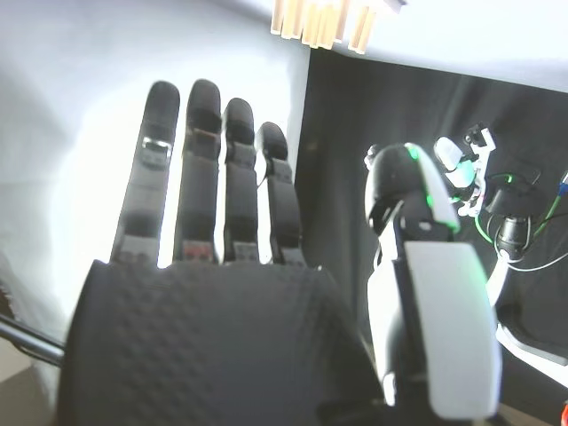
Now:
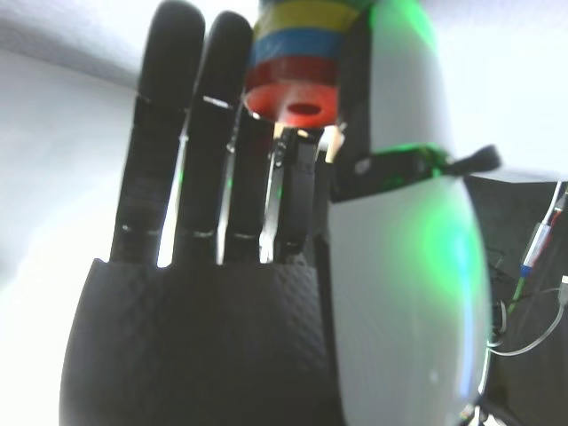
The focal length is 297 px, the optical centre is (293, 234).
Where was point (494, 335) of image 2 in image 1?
[516, 252]
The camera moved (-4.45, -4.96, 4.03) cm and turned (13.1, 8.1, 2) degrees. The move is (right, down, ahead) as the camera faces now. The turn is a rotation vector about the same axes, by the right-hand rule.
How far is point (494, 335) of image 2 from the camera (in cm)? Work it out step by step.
Same point in image 1: (516, 252)
Lens distortion: too large to triangulate
Depth by eye ≈ 69.2 cm
